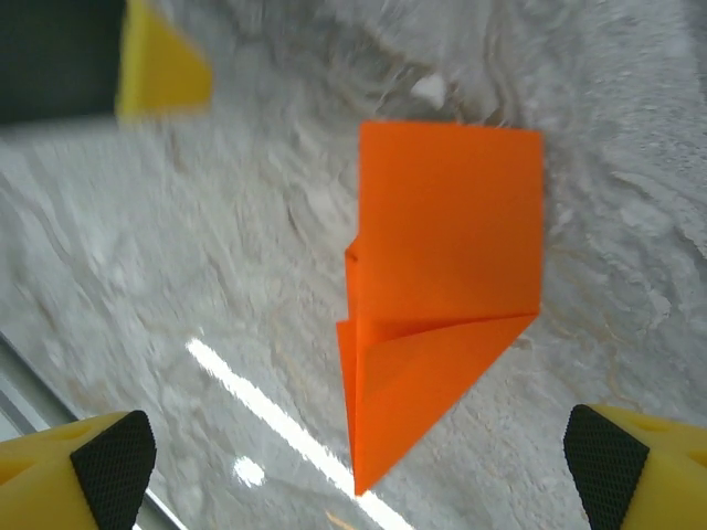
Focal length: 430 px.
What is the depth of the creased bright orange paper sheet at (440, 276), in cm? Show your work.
True size ≈ 15.3 cm
Endpoints: (427, 429), (455, 123)
Size in the image = sqrt((455 - 427)^2 + (429 - 123)^2) = 307 px
Depth = focal length * true size / size in the image = 430 * 15.3 / 307 = 21.4 cm
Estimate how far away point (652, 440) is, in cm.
7.2
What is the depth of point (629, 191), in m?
0.22
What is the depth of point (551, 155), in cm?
23.1
